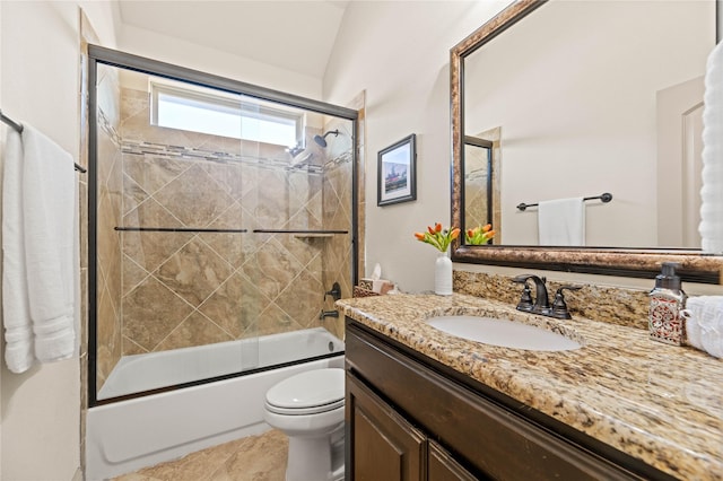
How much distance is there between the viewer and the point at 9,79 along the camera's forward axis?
0.89 meters

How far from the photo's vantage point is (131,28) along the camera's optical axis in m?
2.11

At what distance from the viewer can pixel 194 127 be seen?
224cm

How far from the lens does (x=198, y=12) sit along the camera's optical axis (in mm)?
2172

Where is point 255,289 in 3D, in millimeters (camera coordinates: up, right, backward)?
(-365, -785, -2244)

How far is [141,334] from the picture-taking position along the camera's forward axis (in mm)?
2047

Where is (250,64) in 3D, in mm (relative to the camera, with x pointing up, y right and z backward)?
(1444, -914, -2482)

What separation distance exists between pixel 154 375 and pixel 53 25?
1.79 m

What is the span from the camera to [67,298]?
1.00 metres

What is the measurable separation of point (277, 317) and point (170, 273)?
817mm

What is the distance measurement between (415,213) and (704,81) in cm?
108

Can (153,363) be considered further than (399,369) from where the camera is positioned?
Yes

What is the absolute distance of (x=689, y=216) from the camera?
732 millimetres

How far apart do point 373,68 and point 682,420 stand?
2178 millimetres

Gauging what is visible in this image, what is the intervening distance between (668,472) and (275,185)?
2.39 metres

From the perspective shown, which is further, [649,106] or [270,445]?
[270,445]

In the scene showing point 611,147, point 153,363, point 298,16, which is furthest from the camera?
point 298,16

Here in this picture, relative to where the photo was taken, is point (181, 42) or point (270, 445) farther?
point (181, 42)

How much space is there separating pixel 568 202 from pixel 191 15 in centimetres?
269

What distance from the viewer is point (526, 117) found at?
1.10 m

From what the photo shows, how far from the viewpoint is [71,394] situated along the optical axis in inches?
51.3

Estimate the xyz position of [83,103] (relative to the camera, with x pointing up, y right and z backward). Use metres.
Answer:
(0.66, -1.33, -1.45)

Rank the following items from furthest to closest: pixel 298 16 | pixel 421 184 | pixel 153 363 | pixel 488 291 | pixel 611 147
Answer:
pixel 298 16 → pixel 153 363 → pixel 421 184 → pixel 488 291 → pixel 611 147
